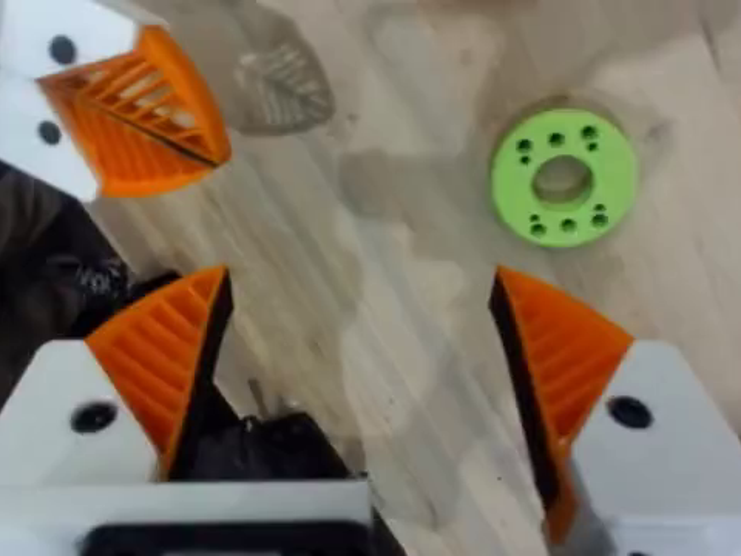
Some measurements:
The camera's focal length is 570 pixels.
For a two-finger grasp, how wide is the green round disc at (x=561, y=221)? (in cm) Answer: around 8.6 cm
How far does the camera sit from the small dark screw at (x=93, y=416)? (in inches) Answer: around 4.9 in
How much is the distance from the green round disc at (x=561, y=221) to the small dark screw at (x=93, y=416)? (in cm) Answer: around 31.7 cm
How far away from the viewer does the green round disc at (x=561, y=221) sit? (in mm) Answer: around 366 mm
